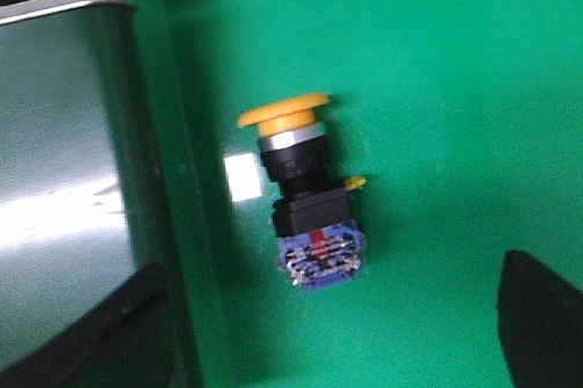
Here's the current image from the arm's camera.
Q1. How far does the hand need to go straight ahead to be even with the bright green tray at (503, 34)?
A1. Around 0.157 meters

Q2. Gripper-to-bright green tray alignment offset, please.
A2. 0.075 meters right; 0.029 meters up

